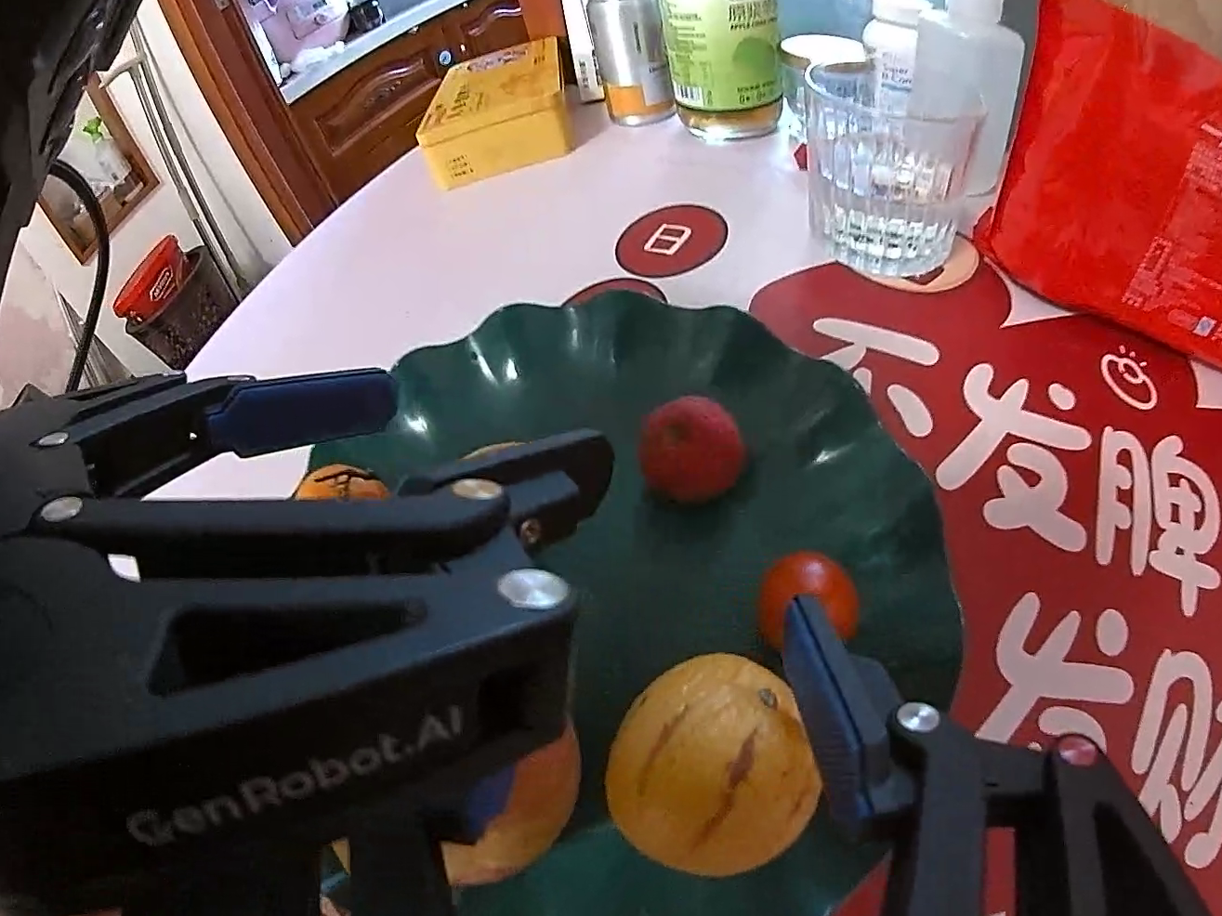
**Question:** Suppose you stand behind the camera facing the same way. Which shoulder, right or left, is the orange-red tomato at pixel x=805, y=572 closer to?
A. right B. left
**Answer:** A

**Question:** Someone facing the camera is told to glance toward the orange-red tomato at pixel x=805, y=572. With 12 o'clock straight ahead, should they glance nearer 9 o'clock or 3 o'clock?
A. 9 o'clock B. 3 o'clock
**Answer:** A

